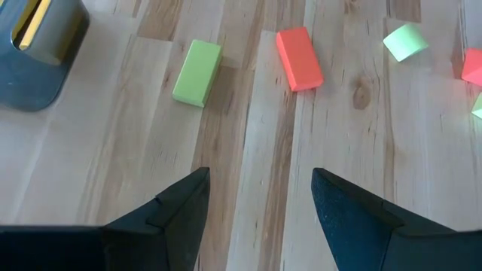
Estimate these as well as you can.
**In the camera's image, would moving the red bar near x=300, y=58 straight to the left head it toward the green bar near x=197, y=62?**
yes

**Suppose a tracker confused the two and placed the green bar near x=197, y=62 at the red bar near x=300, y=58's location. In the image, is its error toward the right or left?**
right

